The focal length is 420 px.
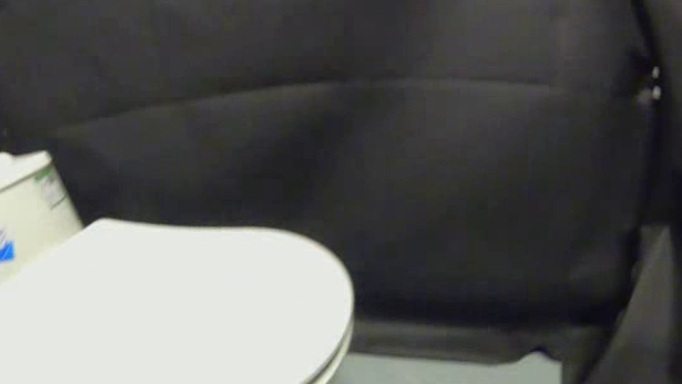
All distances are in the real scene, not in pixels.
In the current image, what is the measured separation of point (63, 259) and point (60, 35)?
21.21 inches

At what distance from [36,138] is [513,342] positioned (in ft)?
3.643

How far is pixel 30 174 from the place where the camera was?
0.545 meters

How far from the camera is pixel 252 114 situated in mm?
688

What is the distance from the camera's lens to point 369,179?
0.709 meters

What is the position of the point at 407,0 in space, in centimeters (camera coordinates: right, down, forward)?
(13.2, -34.0, 59.2)

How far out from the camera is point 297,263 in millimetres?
411

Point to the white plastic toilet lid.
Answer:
(142,328)

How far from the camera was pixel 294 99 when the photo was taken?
672 millimetres

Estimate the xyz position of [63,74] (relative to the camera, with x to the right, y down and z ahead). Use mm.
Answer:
(-522, -303, 688)

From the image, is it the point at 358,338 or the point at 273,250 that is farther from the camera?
the point at 358,338

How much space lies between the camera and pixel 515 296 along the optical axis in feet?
2.436

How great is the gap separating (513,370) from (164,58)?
87.9 centimetres

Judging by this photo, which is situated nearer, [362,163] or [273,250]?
[273,250]

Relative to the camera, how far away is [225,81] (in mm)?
671

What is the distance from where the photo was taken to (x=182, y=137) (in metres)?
0.716

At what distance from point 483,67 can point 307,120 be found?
1.020ft
